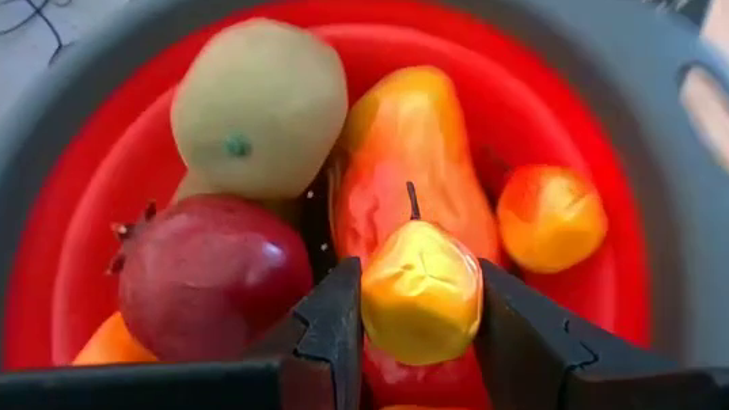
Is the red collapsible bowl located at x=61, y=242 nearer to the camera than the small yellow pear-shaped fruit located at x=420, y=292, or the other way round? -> small yellow pear-shaped fruit
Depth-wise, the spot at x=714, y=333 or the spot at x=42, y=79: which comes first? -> spot at x=714, y=333
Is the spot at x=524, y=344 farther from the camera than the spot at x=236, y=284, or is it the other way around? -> spot at x=236, y=284
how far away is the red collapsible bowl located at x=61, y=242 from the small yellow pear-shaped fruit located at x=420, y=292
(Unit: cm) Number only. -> 12.2
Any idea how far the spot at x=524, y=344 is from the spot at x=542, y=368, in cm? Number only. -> 0.6
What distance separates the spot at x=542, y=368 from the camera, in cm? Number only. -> 6.6
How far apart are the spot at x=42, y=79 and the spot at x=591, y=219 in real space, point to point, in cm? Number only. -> 16.3
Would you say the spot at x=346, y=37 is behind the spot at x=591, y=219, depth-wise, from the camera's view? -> Yes.
